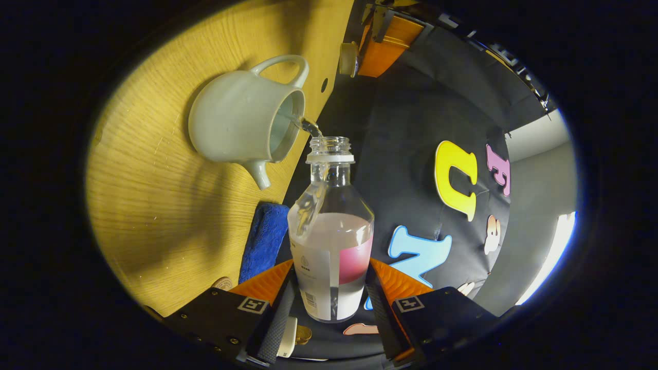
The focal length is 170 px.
The distance between the camera and the open teapot near (234, 123) comes out to 7 centimeters.
Point (249, 215) appears at a camera distance of 26 centimeters.
Looking at the bottle near (331, 246) and point (202, 197), the one further back is point (202, 197).
The depth of point (250, 250) is 26 centimeters.
